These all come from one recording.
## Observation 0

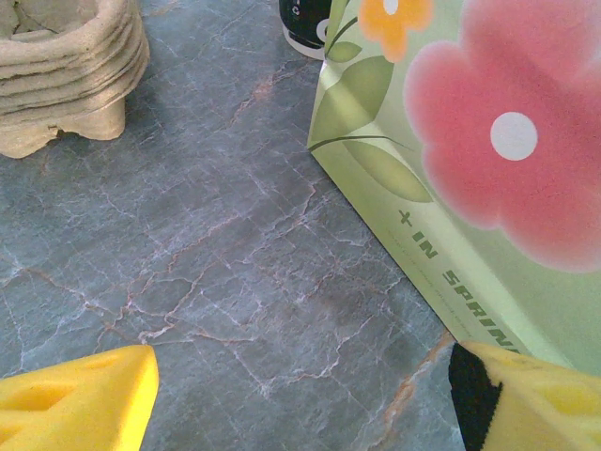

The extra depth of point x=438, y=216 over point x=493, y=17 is 4 cm.
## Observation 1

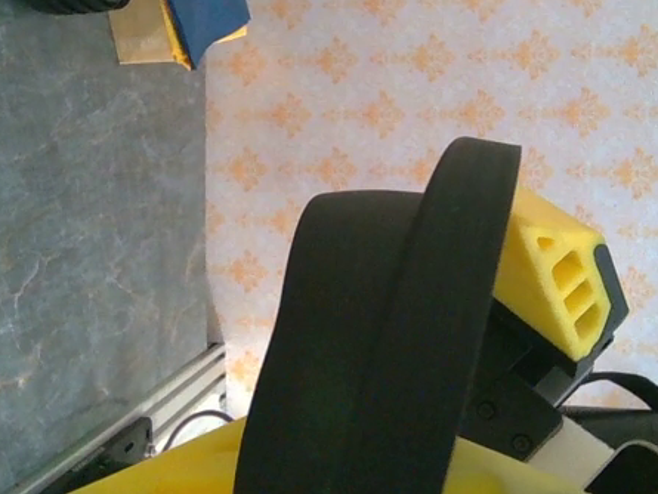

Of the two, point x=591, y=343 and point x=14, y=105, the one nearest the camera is point x=591, y=343.
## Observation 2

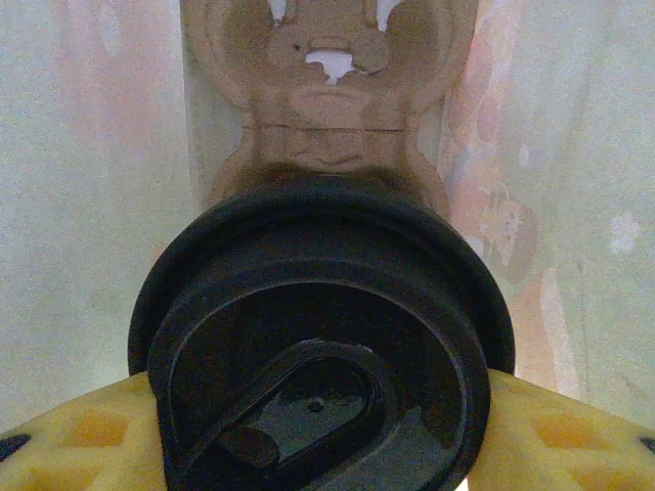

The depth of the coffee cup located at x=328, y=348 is 8 cm.
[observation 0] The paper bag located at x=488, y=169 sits 10 cm from the camera.
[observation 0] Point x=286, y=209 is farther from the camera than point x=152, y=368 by 9 cm.
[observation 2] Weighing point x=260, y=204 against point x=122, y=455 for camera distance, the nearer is point x=122, y=455.
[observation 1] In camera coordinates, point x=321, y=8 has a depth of 74 cm.
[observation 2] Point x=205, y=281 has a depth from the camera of 8 cm.
